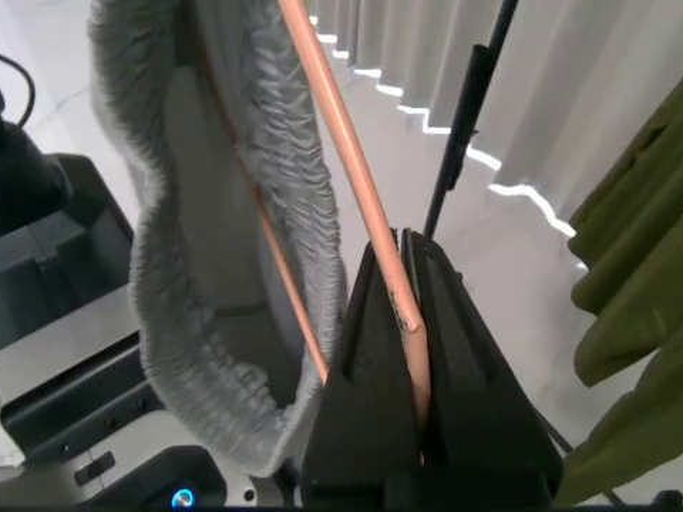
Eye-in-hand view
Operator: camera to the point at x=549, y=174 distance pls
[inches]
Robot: 59.4 in from the camera.
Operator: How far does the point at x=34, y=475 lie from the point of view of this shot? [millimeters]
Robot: Approximately 331 mm.
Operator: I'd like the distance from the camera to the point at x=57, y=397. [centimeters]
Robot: I'd say 37.0 cm.
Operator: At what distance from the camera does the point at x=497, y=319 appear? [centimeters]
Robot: Its depth is about 127.4 cm.
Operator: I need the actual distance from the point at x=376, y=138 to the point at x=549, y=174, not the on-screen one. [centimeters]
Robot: They're about 64.6 cm apart.
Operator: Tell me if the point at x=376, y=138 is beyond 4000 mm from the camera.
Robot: No.
